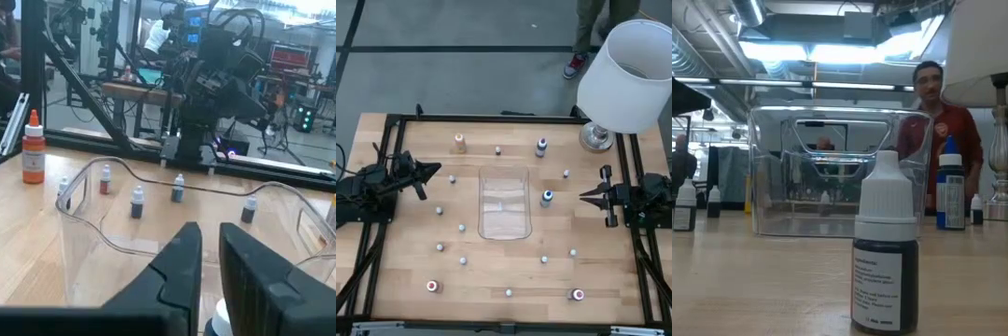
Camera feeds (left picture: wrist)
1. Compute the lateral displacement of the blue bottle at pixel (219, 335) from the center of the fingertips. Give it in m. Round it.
It comes to 0.02 m right.
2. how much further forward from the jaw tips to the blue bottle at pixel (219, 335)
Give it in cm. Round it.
About 7 cm along the axis.
